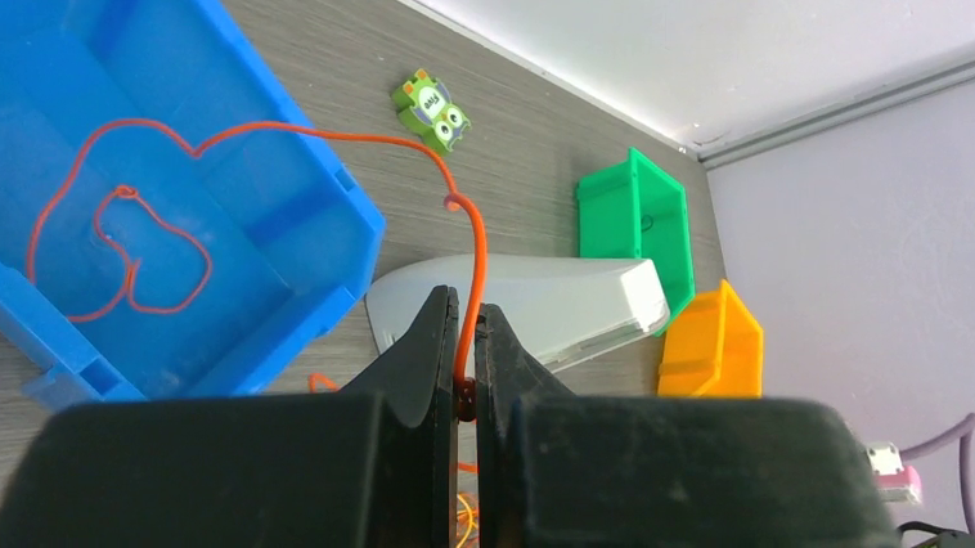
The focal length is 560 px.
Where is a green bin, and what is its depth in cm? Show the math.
Position in the image: (633, 203)
Opposite edges: (583, 178), (694, 277)
Size in pixels = √((694 - 583)² + (277 - 178)²) = 149 px
Actual size ≈ 16.8 cm
Depth = focal length · actual size / size in pixels = 560 · 16.8 / 149 = 63.1 cm
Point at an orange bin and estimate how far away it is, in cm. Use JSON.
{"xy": [713, 351], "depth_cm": 63.8}
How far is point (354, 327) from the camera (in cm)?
39.9
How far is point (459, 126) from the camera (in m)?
0.506
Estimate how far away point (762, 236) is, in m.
0.926
